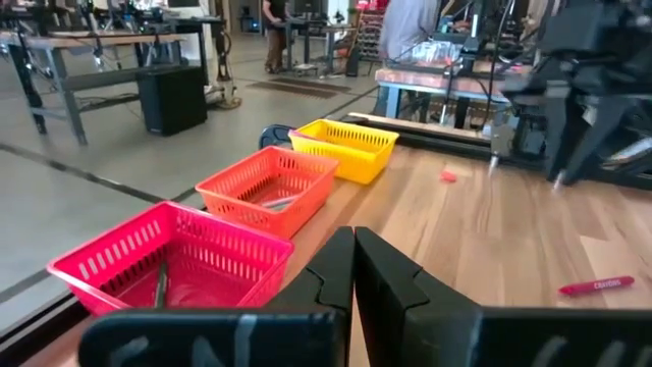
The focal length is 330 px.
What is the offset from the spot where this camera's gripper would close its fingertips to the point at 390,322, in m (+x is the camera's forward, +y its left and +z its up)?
(-0.042, -0.003, -0.009)

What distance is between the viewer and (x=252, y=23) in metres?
5.68

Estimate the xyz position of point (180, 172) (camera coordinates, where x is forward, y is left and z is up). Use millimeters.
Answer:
(2423, 1085, 101)

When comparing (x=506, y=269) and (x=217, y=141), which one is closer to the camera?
(x=506, y=269)

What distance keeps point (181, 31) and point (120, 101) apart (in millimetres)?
1091

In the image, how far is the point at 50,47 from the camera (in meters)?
2.65

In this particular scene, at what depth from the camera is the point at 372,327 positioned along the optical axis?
8.0 cm

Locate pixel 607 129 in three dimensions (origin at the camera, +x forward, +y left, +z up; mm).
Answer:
(293, -251, 51)

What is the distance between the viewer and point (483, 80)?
1.44 meters

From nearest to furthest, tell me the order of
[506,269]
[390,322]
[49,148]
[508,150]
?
[390,322] < [506,269] < [508,150] < [49,148]

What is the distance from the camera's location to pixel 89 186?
87.31 inches

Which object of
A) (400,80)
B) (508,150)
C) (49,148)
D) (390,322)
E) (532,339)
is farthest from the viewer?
(49,148)

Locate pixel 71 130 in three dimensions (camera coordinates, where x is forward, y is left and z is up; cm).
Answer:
(287.4, 225.6, 48.8)

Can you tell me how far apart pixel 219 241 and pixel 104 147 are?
312.1cm

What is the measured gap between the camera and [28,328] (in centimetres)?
23.6

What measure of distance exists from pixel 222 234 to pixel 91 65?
394.9 cm

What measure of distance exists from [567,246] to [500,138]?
0.31 metres

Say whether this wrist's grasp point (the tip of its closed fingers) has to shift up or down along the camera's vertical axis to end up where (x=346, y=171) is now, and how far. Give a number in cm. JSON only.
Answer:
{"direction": "up", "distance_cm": 4.1}

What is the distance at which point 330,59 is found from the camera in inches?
208.29

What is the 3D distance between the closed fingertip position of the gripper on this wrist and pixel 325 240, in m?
0.27

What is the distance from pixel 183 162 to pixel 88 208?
2.498 ft

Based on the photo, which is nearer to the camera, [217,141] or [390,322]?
[390,322]

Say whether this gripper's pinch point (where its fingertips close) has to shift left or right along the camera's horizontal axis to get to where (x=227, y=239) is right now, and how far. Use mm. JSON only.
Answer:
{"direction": "left", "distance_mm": 102}

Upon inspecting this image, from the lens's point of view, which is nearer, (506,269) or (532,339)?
(532,339)

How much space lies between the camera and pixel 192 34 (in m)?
3.79

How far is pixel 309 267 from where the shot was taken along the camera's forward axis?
75 mm

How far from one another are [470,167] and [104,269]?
21.10 inches
